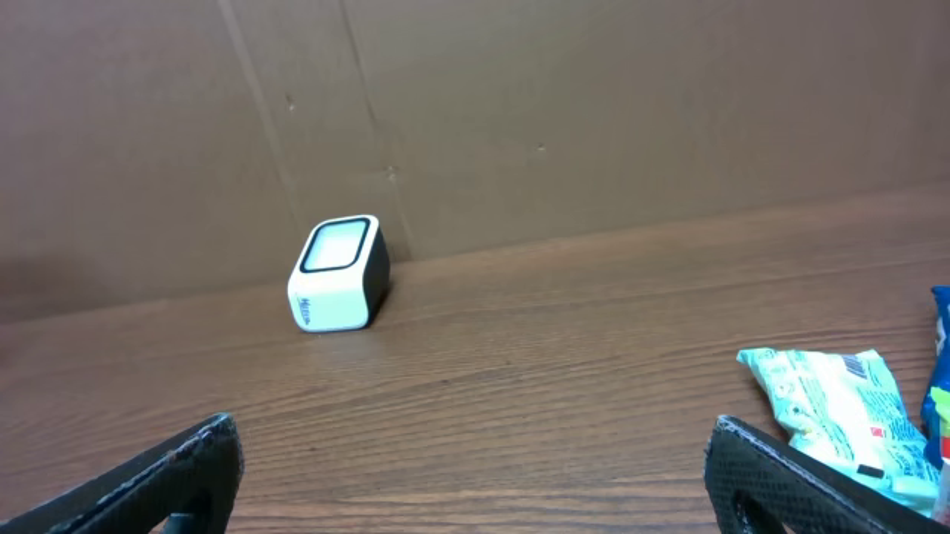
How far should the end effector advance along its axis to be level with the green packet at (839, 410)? 5.2 inches
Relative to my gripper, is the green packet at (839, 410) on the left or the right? right
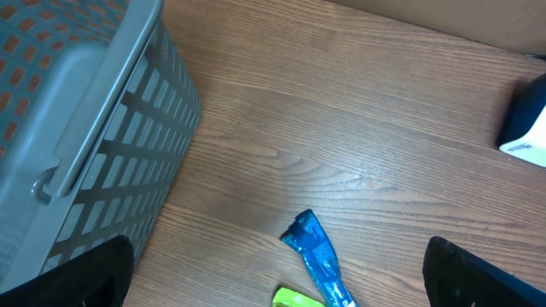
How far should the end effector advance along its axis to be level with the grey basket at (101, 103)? 3.0 inches
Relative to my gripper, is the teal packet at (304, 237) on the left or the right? right
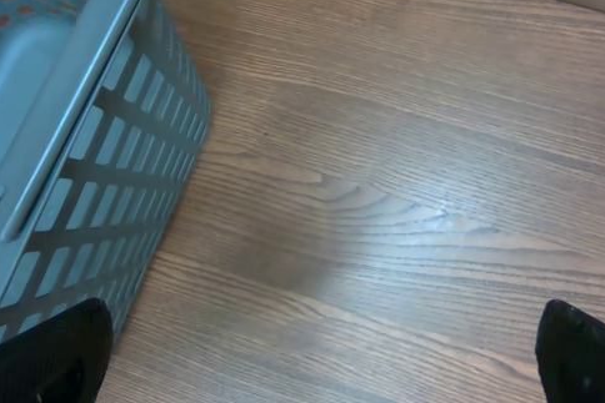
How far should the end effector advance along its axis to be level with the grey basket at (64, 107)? 3.0 inches
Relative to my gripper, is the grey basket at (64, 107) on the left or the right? left
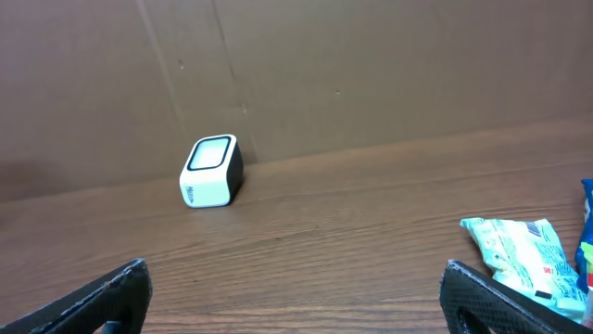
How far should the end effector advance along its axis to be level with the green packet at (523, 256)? 5.2 inches
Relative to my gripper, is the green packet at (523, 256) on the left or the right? right
